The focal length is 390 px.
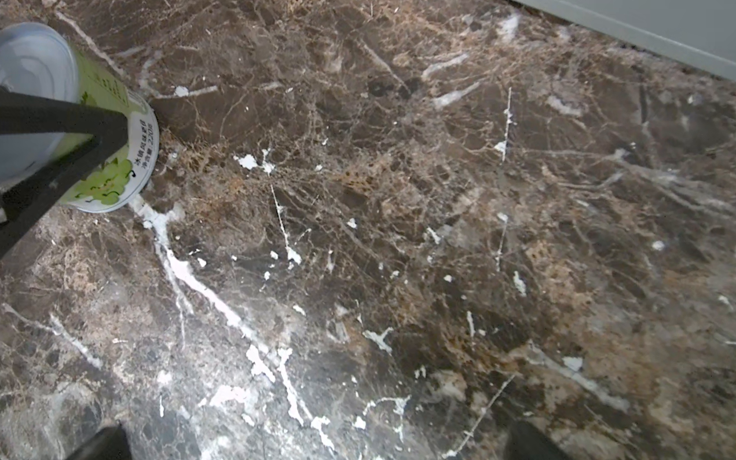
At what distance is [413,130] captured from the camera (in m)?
0.201

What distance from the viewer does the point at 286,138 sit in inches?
8.18

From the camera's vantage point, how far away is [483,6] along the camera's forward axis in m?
0.206

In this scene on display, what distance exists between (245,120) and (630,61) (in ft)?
0.621

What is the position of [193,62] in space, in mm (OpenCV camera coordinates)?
(-106, -95, 222)

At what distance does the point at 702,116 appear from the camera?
0.188 meters

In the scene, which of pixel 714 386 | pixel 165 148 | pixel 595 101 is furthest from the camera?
pixel 165 148

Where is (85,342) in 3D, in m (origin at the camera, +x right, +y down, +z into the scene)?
(-0.161, 0.060, 0.203)

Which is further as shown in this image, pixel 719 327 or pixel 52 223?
pixel 52 223

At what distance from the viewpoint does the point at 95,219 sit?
21.3 centimetres

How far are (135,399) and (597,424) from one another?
217 millimetres

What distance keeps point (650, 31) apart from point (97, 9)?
312 millimetres

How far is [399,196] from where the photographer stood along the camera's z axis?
196 mm

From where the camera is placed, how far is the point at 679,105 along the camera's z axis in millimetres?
190

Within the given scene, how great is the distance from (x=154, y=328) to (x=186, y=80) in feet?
0.450

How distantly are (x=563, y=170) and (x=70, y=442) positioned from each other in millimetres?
285

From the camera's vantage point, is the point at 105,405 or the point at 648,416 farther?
the point at 105,405

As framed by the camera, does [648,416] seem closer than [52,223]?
Yes

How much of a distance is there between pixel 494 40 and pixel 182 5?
0.186m

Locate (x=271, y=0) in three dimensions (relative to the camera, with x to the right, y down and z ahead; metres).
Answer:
(-0.058, -0.127, 0.222)

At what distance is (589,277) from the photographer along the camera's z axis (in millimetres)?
182

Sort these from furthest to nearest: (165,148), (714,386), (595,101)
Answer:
(165,148), (595,101), (714,386)

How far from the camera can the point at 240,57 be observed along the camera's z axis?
0.219 m
